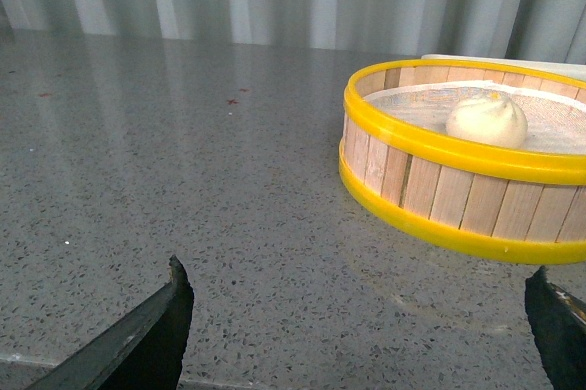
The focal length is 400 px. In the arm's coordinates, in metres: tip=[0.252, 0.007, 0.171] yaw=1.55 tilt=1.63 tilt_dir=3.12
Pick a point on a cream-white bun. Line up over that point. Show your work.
Cream-white bun: pixel (490, 119)
Where the gripper would land: below the image
Error right in the image ≈ 0.111 m
Error up in the image ≈ 0.194 m
Image right, in the arm's axes = (cos(yaw), sin(yaw)) = (cos(1.55), sin(1.55)) = (0.021, 1.000)
Image up, in the arm's axes = (-sin(yaw), cos(yaw)) = (-1.000, 0.021)
Move = error right · image right + error up · image up = 0.111 · (0.021, 1.000) + 0.194 · (-1.000, 0.021) = (-0.192, 0.115) m
Target = tip + move = (0.252, 0.007) + (-0.192, 0.115) = (0.060, 0.122) m
Distance to move = √((-0.192)² + 0.115²) = 0.224 m
Lined up to begin with (within 0.02 m)? 0.224 ≥ 0.02, so no
